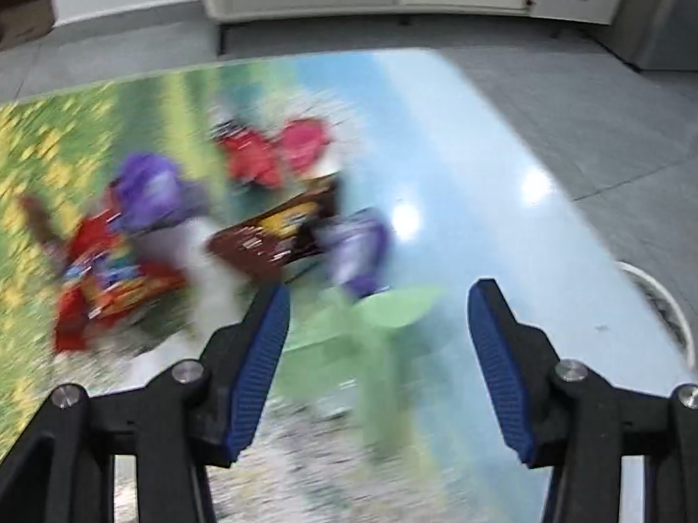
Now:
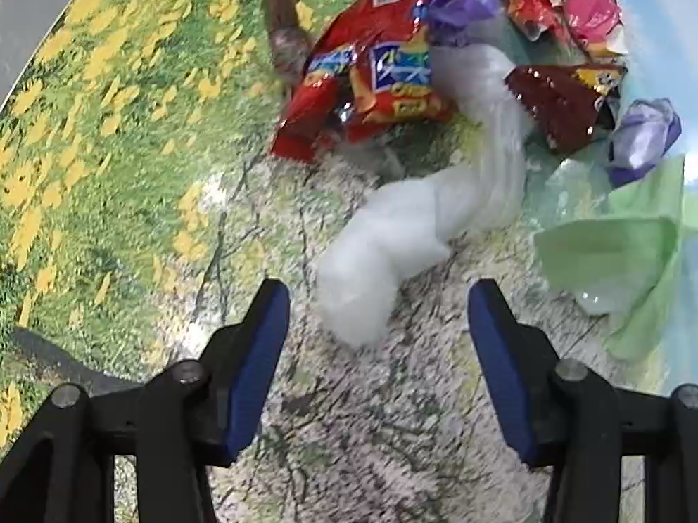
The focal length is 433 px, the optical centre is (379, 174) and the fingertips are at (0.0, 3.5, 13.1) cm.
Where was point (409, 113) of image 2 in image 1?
[136, 299]
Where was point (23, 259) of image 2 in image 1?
out of view
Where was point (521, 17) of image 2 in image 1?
[233, 172]
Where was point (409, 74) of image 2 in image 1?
[122, 273]
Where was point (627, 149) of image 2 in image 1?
[336, 267]
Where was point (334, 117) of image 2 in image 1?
[86, 316]
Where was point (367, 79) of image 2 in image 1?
[97, 284]
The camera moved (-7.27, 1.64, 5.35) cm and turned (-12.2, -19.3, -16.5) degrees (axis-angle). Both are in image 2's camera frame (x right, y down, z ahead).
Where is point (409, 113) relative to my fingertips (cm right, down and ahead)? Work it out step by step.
Match in image 1: (136, 299)
Lens distortion: too large to triangulate
Estimated depth ≈ 17.2 cm
Right of the camera = (x - centre x) · depth / focal length = (409 - 379) · 17.2 / 433 = 1.2 cm
Down from the camera = (y - centre y) · depth / focal length = (113 - 174) · 17.2 / 433 = -2.4 cm
Offset = (right, down, depth) - fingertips = (1.2, -2.4, 17.2) - (0.0, 3.5, 13.1) = (1.2, -5.9, 4.1) cm
Between the fingers? no
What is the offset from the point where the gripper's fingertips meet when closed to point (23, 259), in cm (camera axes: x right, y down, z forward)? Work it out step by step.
Match in image 1: out of view, so can't triangulate
Estimated depth ≈ 15.4 cm
Right of the camera ≈ -17.3 cm
Down from the camera ≈ 4.1 cm
Offset = (right, down, depth) - fingertips = (-17.3, 4.1, 15.4) - (0.0, 3.5, 13.1) = (-17.3, 0.6, 2.3) cm
Between the fingers? no
